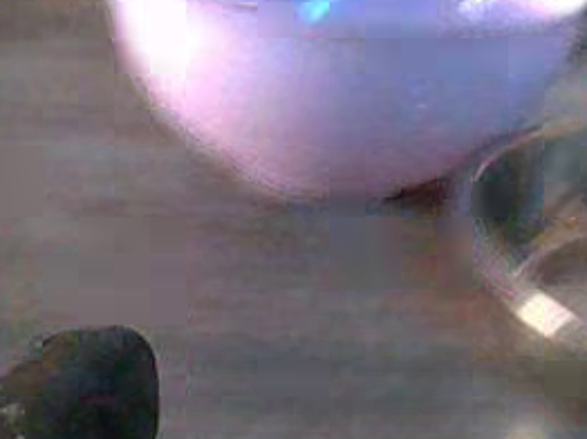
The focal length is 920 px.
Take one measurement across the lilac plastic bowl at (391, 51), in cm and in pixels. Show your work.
Real span ≈ 12.1 cm
Edge pixels: (119, 51), (567, 51)
Apparent span = 567 - 119 = 448 px
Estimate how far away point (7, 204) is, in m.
0.250
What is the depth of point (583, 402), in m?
0.195
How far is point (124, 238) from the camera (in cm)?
23.9
